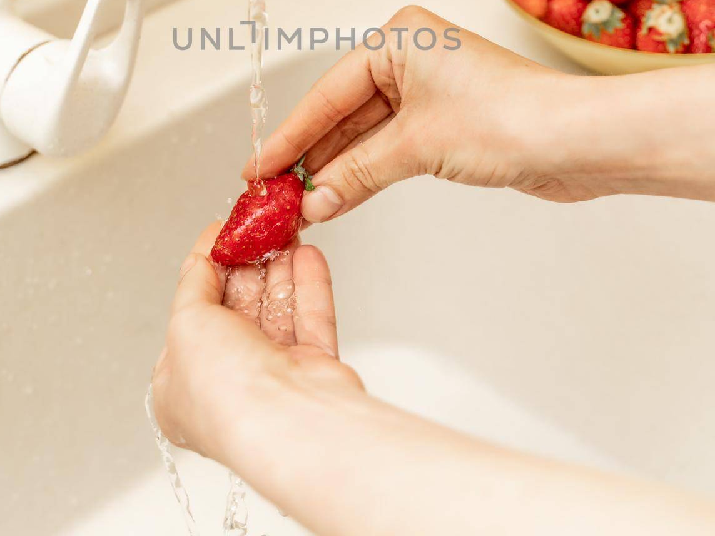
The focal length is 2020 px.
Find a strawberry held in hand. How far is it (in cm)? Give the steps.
Position in the image: (263, 220)
Endpoints: (219, 264), (306, 172)
Span in pixels = √((306 - 219)² + (264 - 172)²) = 127 px
Physical span ≈ 5.3 cm
Depth = focal length × physical span / span in pixels = 2020 × 5.3 / 127 = 84.3 cm
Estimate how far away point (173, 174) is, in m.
0.963
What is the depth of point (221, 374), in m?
0.717
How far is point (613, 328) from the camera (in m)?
1.002
